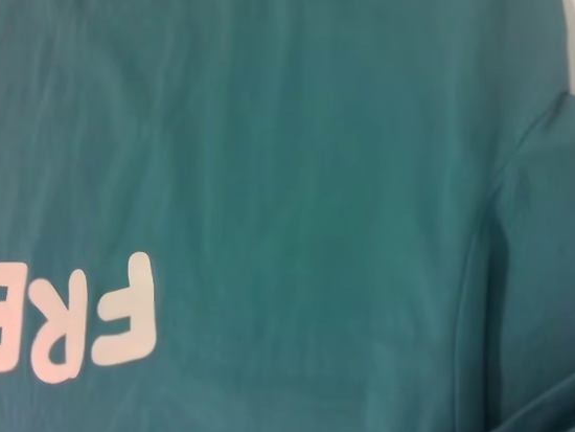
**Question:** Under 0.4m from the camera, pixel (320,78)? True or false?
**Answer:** True.

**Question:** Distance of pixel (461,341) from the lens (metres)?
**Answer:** Approximately 0.208m.

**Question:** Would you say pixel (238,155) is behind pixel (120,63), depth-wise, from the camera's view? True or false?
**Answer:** False.

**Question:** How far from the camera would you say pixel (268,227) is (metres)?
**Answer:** Approximately 0.263m.

